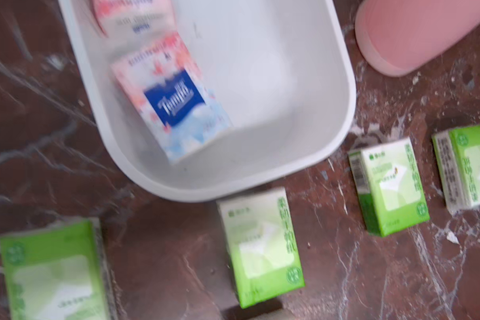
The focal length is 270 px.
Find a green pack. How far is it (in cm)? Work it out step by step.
Location: (258, 223)
Endpoints: (251, 195), (273, 297)
Size in pixels = sqrt((273 - 251)^2 + (297 - 195)^2) = 104 px
Physical size ≈ 7.3 cm
Depth = focal length * physical size / size in pixels = 270 * 7.3 / 104 = 19.0 cm
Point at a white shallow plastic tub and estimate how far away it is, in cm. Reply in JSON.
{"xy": [258, 22], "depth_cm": 23.6}
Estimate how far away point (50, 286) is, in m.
0.161
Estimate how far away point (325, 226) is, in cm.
24.5
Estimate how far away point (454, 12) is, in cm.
19.8
